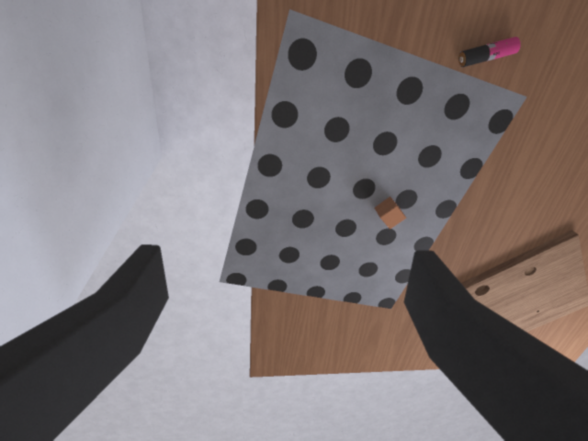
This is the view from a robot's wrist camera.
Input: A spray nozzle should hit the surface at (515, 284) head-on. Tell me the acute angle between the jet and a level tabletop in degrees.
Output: ~90 degrees.
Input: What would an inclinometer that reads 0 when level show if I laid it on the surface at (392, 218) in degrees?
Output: ~0 degrees.
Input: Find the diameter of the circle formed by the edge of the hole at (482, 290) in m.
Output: ~0.02 metres.
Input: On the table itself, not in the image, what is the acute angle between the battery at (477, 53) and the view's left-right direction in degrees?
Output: ~13 degrees.
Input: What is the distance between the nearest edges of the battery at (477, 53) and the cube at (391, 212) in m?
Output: ~0.15 metres.
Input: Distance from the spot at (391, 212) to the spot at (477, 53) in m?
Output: ~0.17 metres.
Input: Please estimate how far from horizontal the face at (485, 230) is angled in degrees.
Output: ~0 degrees.
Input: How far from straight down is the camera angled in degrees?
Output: ~33 degrees.
